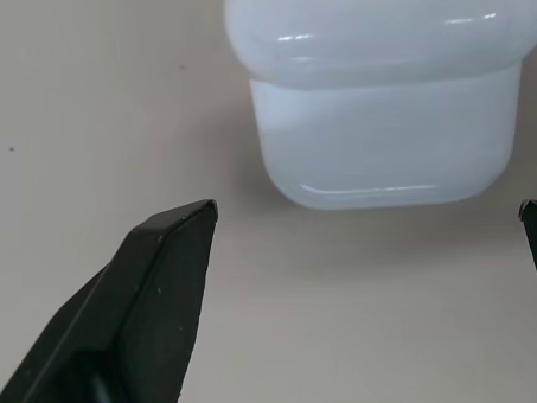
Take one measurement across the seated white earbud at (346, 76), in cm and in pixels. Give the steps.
Physical span ≈ 4.6 cm
Opposite edges: (252, 86), (521, 60)
Apparent span = √((521 - 252)² + (86 - 60)²) = 270 px
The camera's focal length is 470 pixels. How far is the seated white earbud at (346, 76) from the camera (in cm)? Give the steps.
Depth = focal length · physical span / apparent span = 470 · 4.6 / 270 = 8.0 cm
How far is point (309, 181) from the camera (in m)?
0.086
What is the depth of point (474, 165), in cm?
8.5
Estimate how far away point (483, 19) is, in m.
0.073
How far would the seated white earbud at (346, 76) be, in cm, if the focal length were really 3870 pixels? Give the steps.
Depth = focal length · physical span / apparent span = 3870 · 4.6 / 270 = 65.9 cm
